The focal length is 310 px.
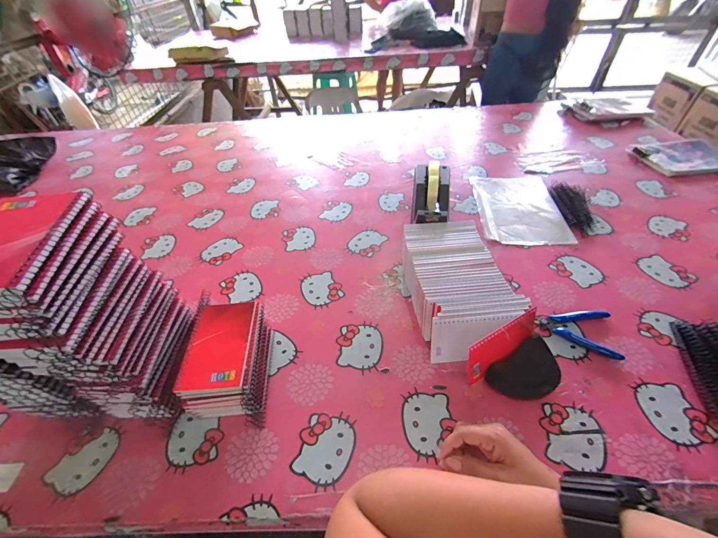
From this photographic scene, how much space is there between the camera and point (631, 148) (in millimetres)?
889

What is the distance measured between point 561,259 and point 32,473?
35.10 inches

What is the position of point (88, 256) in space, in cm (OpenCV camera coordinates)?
(-27.4, -1.2, 31.6)

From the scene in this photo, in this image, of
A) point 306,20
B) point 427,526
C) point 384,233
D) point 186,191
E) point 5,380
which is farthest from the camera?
point 306,20

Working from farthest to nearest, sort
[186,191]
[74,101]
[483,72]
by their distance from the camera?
[483,72], [74,101], [186,191]

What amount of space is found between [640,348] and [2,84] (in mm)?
2264

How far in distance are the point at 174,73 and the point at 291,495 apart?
2.31 metres

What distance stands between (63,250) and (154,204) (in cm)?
61.6

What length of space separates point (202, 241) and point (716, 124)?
7.883ft

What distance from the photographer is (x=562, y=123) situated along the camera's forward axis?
106.2 centimetres

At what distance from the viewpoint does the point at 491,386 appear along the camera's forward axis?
0.45m

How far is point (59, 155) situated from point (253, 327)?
44.14 inches

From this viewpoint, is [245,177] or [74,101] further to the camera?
[74,101]

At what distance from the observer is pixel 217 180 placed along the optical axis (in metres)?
0.89

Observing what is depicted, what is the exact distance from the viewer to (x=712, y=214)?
0.68 meters

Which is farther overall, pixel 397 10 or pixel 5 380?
pixel 397 10

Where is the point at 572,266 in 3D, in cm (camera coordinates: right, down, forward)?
(40.6, -0.5, 59.4)

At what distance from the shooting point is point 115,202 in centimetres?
83.6

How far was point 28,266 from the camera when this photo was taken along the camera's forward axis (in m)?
0.26

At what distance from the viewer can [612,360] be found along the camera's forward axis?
46.3 centimetres

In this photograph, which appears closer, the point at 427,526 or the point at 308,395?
the point at 427,526

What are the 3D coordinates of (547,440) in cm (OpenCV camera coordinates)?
(24.2, 22.1, 40.0)

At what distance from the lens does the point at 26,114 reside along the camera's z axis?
133.5 centimetres
